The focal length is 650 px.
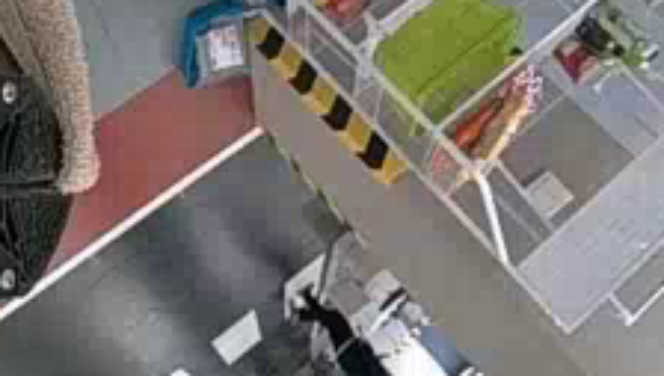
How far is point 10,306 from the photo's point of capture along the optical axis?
2.81 meters

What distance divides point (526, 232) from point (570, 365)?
1.409 feet

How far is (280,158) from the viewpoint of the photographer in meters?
3.79

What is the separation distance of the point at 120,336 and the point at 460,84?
3.37m

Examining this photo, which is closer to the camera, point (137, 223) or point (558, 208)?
point (558, 208)

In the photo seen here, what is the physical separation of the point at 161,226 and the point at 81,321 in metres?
0.80

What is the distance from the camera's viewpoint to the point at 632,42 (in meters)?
1.66

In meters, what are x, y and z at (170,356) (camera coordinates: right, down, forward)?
(-1.469, 1.527, 5.739)

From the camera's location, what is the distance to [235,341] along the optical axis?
7.25m

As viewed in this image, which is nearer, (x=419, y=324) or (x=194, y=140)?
(x=194, y=140)

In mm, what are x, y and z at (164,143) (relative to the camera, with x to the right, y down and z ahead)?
(-701, -185, 2638)

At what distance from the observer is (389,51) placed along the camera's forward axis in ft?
5.22

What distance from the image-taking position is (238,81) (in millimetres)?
2688

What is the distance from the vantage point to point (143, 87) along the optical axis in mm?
2203

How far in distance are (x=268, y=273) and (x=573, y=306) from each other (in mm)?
4467

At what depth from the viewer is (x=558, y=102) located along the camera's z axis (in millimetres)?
2317

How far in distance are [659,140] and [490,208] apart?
0.57 metres

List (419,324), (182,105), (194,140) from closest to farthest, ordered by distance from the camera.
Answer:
(182,105)
(194,140)
(419,324)

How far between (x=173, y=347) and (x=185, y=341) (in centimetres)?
13.4

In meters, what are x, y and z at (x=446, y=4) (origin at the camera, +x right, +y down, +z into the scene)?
(0.283, -0.462, 1.633)

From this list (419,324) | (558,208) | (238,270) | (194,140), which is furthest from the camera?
(419,324)

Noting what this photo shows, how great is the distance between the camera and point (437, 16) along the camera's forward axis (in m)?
1.62

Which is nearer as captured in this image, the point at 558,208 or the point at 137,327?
the point at 558,208
